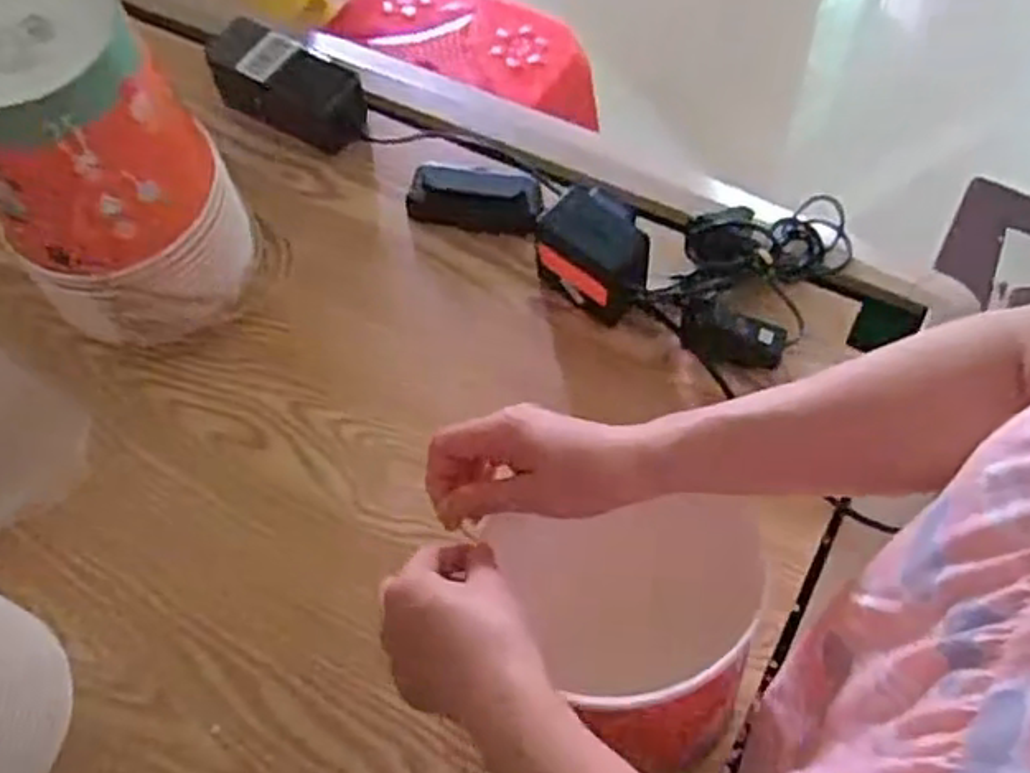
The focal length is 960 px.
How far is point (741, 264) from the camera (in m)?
0.721
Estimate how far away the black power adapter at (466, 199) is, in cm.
77.8
